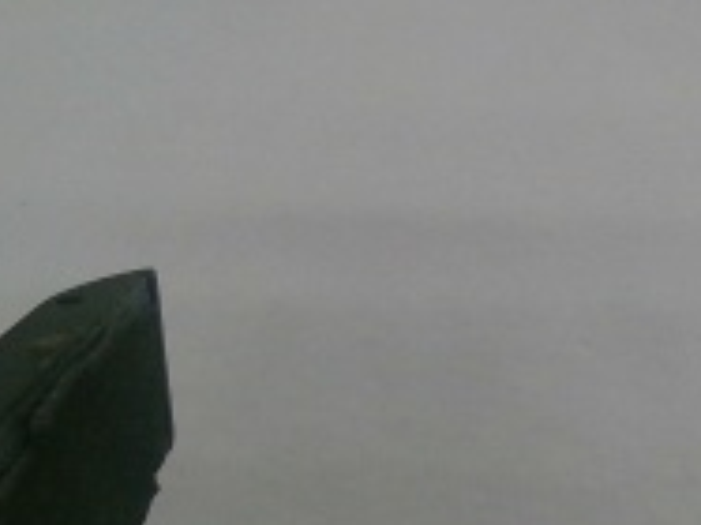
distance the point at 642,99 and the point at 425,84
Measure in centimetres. 5.7 centimetres
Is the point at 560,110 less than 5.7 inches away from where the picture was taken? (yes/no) No
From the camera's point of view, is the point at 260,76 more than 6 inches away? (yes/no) Yes
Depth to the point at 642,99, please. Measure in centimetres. 20.9 centimetres
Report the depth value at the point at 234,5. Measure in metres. 0.228 metres
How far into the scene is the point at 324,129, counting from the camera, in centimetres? 19.8 centimetres
